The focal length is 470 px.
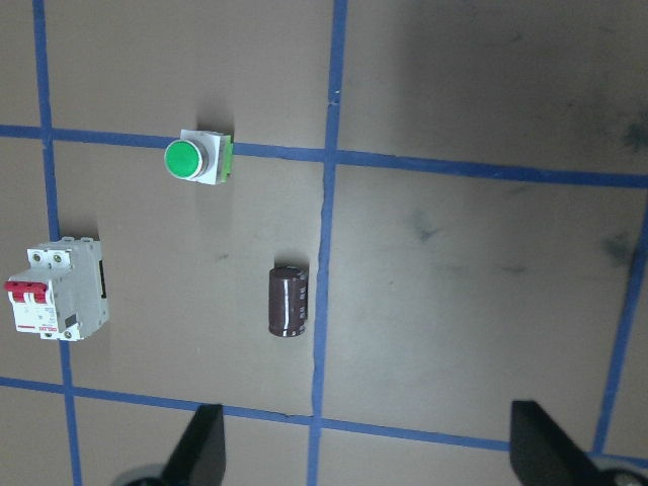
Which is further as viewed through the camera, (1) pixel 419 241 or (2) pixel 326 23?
(1) pixel 419 241

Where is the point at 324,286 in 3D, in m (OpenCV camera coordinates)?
(-0.003, 0.037, 0.392)

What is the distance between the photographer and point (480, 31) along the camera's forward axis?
0.333 m

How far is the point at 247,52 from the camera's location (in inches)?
13.97

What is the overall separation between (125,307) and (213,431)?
0.323 meters

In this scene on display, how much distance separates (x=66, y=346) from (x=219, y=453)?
36.6cm

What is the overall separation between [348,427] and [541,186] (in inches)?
10.33

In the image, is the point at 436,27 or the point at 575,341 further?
the point at 575,341

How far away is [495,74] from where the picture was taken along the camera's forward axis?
1.111 ft

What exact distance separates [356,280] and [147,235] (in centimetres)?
18.2

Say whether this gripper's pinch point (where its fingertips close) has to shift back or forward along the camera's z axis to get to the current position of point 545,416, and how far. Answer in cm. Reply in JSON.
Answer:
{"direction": "back", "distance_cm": 2.8}

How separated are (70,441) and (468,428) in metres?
0.383

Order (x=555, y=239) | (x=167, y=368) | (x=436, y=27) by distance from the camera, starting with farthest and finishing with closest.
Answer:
(x=167, y=368), (x=555, y=239), (x=436, y=27)

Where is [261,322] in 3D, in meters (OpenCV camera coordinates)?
(-0.058, 0.070, 0.406)

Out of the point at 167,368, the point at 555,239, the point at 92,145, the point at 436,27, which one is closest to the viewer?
the point at 436,27

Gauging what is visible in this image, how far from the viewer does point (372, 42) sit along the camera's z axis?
1.126 ft

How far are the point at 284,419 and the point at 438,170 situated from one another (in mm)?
260

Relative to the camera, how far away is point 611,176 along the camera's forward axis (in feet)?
1.135

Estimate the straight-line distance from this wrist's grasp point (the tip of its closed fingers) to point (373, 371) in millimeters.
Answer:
252

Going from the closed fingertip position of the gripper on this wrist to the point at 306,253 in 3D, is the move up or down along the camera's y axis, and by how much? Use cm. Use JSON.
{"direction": "up", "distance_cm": 4.9}

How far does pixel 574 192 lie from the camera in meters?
0.352

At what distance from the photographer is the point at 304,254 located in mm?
387

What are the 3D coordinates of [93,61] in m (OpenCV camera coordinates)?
(-0.186, -0.143, 0.370)

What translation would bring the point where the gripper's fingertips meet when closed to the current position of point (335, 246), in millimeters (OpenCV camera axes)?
(-6, -55, 222)

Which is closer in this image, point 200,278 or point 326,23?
point 326,23

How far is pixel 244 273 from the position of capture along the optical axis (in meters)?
0.398

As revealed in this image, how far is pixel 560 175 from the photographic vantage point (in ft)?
1.148
